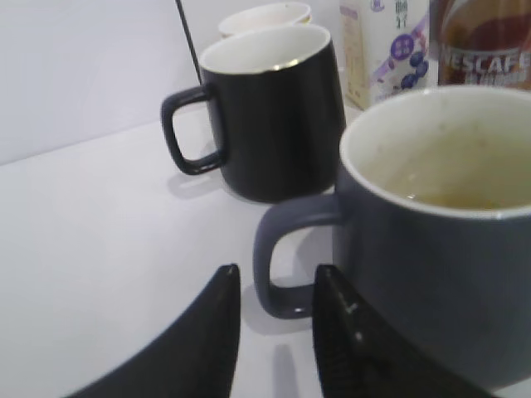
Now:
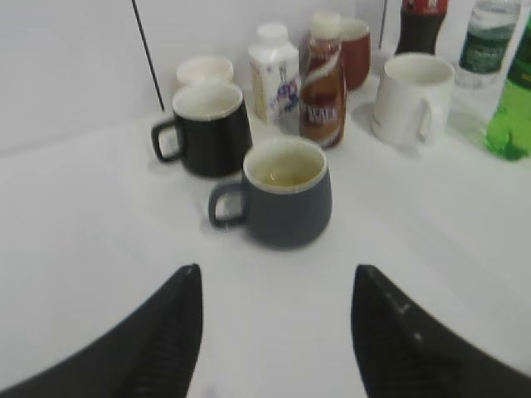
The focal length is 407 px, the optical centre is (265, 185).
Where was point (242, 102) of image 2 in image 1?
[330, 45]
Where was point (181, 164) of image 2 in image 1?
[220, 178]
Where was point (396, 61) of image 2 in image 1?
out of view
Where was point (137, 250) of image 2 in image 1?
[108, 348]
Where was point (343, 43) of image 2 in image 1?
out of view
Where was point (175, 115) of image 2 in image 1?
[203, 78]
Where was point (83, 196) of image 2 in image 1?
[54, 232]
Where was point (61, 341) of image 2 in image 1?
out of view
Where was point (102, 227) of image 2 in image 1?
[62, 291]
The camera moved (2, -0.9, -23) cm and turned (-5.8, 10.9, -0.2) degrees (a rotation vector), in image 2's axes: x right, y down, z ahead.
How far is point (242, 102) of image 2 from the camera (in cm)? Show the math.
Same point in image 1: (330, 45)
Lens distortion: small
Without the rotation = (330, 45) rotated by (5.8, -10.9, 0.2) degrees = (254, -1)
Parallax in y = -1 - 102 = -103 px
Pixels from centre = -1 - 185 = -186 px
Depth = (focal length * move down - pixels from centre * move ahead) / parallax = (407 * (-0.9) - (-186) * (-23)) / (-103) = (-366.3 - 4278) / (-103) = -4644.3 / (-103) = 45.1 cm
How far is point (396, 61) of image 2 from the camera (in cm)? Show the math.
Same point in image 1: out of view, so can't triangulate
Estimated depth ≈ 50.4 cm
